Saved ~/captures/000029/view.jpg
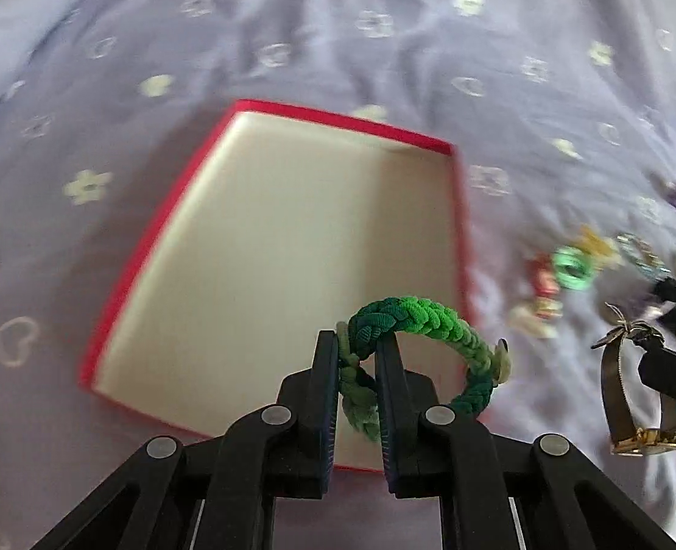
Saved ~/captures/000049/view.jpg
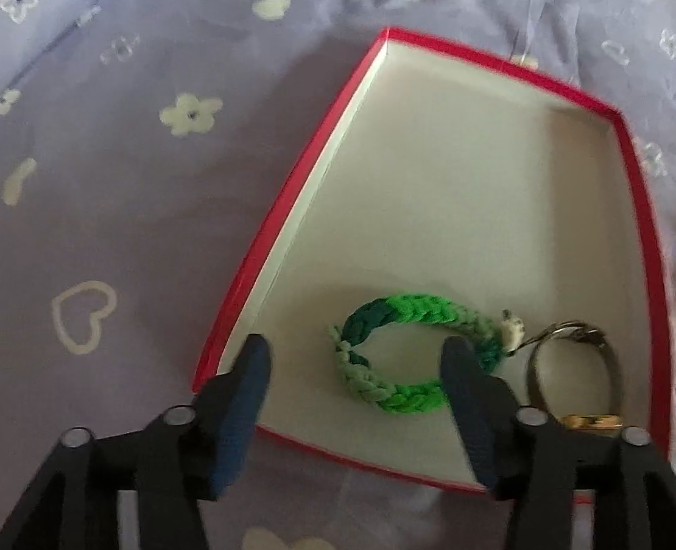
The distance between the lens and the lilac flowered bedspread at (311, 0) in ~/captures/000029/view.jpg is 37.8 cm.
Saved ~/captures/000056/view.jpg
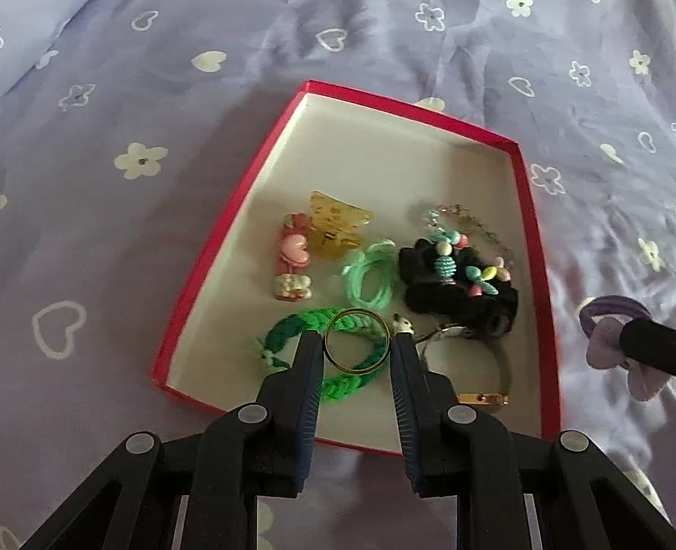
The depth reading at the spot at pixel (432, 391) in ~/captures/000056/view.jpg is 9.0 cm.
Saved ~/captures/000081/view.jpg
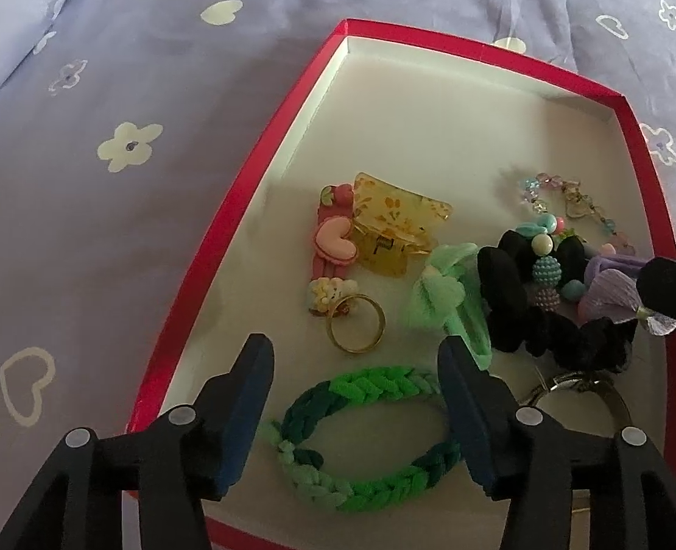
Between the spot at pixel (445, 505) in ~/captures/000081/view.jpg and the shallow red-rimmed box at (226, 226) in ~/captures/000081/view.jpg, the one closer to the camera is the spot at pixel (445, 505) in ~/captures/000081/view.jpg.
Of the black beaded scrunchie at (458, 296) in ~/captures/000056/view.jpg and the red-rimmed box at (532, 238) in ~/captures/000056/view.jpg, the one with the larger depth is the red-rimmed box.
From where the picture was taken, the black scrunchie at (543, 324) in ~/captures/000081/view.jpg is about 13.0 cm away.
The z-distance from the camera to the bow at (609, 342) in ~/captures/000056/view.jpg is 13.6 cm.
